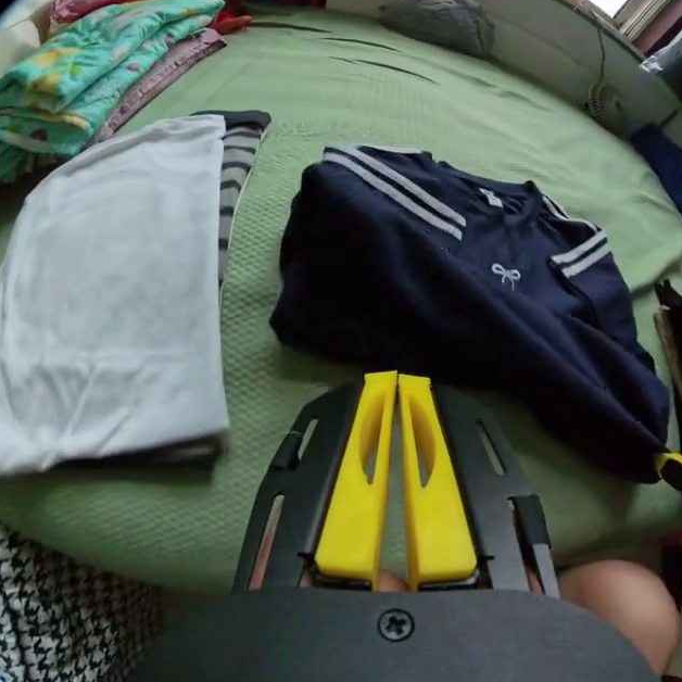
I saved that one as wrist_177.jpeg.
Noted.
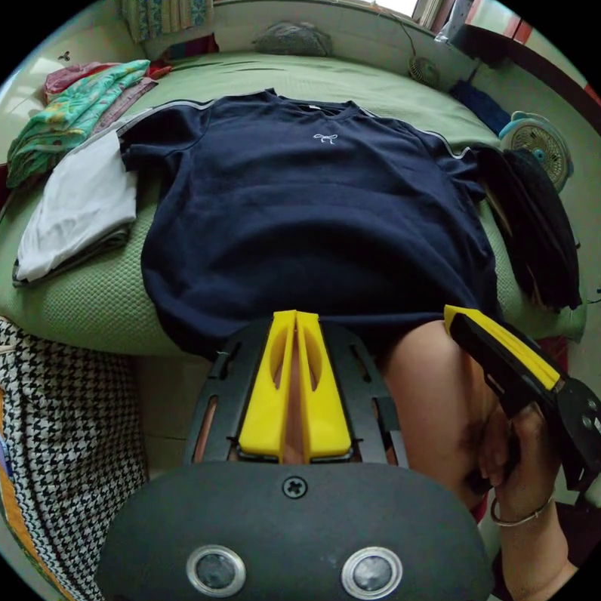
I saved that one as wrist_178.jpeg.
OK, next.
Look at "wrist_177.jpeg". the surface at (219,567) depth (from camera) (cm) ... 21.5
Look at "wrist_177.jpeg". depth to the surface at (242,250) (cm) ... 30.3
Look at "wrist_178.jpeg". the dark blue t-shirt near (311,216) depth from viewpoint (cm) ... 26.5
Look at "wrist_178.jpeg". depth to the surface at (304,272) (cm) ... 25.0
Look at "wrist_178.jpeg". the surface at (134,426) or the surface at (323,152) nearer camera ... surface at (323,152)
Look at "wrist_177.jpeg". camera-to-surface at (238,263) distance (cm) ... 29.7
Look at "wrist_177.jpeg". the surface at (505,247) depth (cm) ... 35.8
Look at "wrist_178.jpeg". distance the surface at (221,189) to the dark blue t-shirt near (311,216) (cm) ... 13.6
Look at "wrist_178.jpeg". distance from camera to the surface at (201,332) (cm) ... 21.1
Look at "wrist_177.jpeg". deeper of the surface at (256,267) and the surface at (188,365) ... surface at (256,267)
